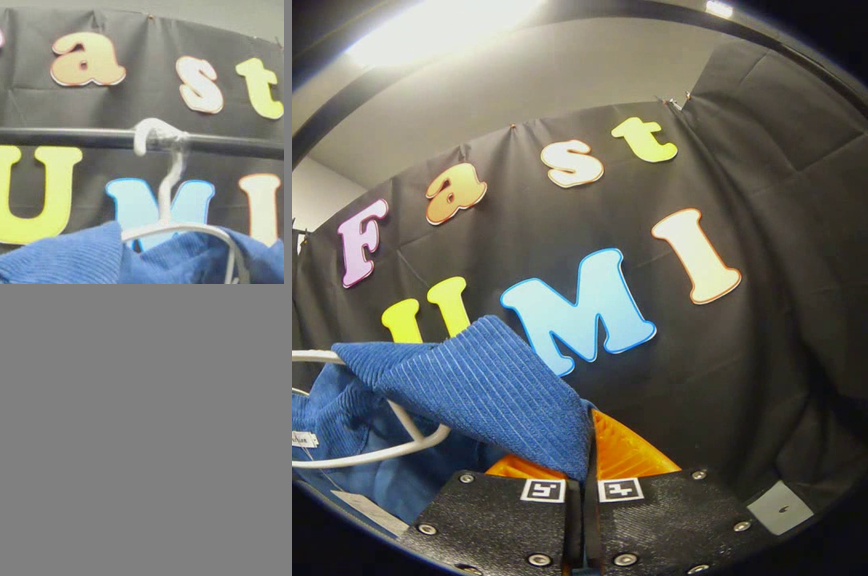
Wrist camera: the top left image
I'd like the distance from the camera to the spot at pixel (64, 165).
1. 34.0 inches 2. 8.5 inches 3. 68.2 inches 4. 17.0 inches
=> 1
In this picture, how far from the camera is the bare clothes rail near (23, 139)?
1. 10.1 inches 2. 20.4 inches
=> 1
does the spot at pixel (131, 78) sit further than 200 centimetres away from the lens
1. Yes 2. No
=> 2
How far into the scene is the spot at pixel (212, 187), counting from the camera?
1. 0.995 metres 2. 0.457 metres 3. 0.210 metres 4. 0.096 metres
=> 1
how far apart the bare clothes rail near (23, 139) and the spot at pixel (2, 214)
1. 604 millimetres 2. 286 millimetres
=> 1
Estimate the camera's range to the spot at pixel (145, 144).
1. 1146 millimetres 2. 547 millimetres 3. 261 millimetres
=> 3
